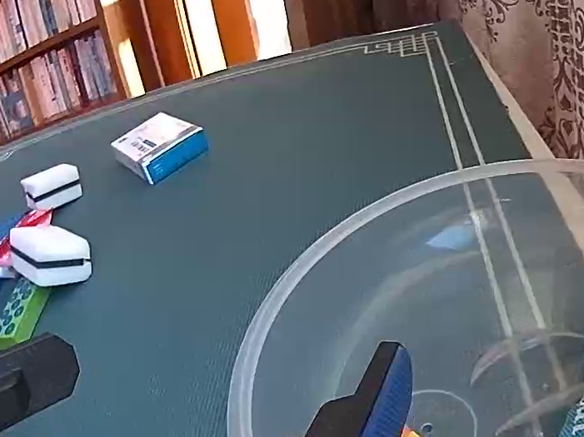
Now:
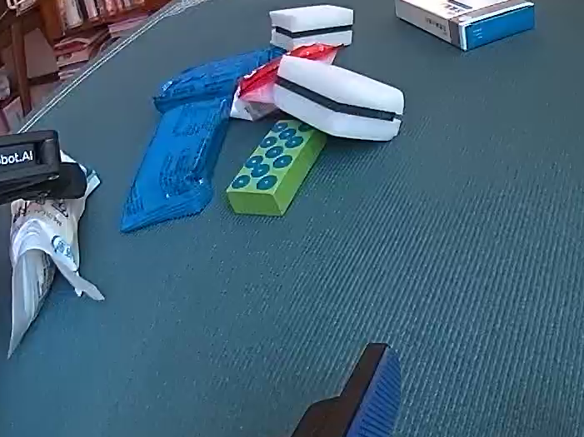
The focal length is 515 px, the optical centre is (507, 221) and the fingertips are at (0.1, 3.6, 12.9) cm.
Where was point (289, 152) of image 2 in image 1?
[23, 303]
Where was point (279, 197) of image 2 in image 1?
[18, 338]
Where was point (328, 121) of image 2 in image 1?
[37, 276]
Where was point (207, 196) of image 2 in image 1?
out of view
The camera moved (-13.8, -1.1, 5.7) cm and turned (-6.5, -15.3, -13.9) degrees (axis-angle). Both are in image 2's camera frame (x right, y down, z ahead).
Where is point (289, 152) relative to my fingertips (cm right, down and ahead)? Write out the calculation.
Match in image 1: (23, 303)
Lens distortion: too large to triangulate
Depth by eye ≈ 23.3 cm
Right of the camera ≈ -10.6 cm
Down from the camera ≈ -3.4 cm
From the fingertips = (right, down, depth) - fingertips = (-10.6, -3.4, 23.3) - (0.1, 3.6, 12.9) = (-10.7, -7.0, 10.4) cm
Would closing now pinch that exact spot? no
